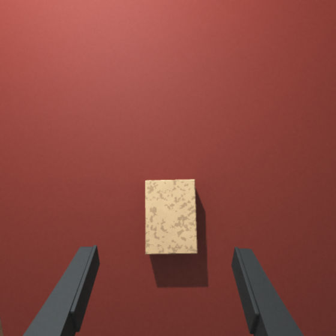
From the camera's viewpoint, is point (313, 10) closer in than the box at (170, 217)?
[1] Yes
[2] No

[2] No

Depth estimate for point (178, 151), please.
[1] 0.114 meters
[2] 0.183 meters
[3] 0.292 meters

[3] 0.292 meters

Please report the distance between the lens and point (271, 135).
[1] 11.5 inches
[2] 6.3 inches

[1] 11.5 inches

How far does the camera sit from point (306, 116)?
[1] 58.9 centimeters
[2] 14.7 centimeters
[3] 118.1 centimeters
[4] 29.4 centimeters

[4] 29.4 centimeters

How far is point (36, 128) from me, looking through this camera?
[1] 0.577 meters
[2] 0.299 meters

[2] 0.299 meters

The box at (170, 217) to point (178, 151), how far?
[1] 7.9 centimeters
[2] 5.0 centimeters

[1] 7.9 centimeters

